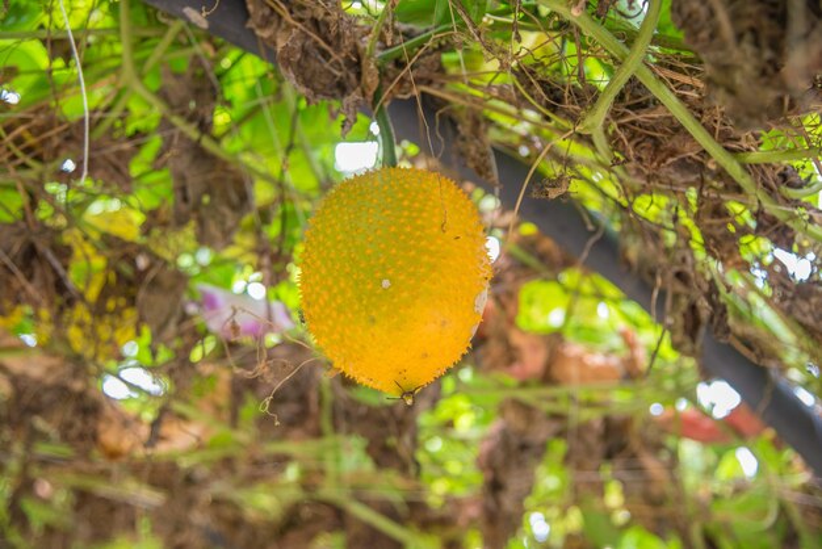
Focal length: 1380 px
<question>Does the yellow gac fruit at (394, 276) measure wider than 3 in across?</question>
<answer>yes</answer>
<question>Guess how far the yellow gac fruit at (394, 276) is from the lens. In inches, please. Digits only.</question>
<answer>30</answer>
